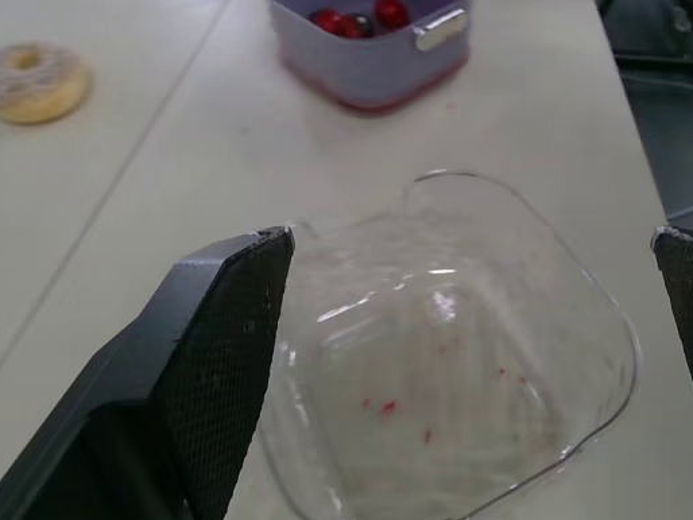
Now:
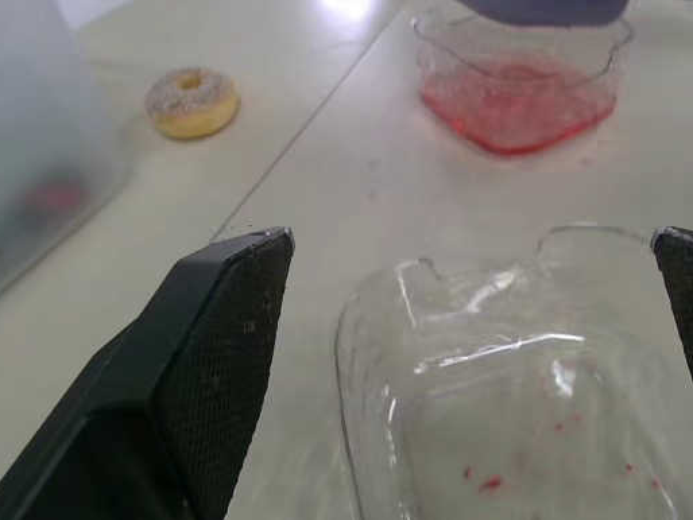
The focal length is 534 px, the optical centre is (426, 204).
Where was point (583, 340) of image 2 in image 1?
[455, 271]
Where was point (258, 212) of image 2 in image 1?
[131, 193]
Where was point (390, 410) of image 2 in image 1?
[290, 362]
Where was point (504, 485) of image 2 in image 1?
[399, 407]
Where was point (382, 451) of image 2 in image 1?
[287, 399]
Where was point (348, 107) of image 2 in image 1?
[212, 71]
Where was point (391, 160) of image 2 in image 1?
[263, 124]
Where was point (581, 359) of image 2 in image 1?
[457, 288]
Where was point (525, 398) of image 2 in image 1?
[410, 330]
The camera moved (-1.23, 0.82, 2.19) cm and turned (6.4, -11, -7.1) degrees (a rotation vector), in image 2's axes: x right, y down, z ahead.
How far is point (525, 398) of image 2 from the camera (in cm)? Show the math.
Match in image 1: (410, 330)
Lens distortion: small
Corrected for the turn = (410, 330) rotated by (-6.4, 11, 7.1) degrees = (494, 400)
Parallax in x = 494 - 525 = -31 px
Pixels from centre = 494 - 426 = 68 px
Depth = (focal length * move right - pixels from centre * move ahead) / parallax = (534 * (-1.23) - 68 * 2.19) / (-31) = (-656.82 - 148.92) / (-31) = -805.74 / (-31) = 26.0 cm
